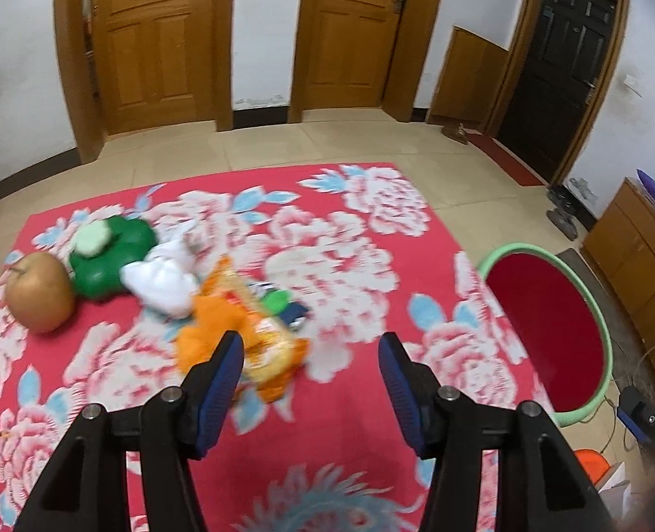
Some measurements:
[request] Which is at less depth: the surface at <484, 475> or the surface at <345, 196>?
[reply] The surface at <484, 475> sits closer.
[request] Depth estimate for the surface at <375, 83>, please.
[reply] About 1961 millimeters from the camera.
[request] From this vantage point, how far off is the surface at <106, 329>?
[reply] That's 183 millimeters.
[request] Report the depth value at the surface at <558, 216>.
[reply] Approximately 1491 millimeters.
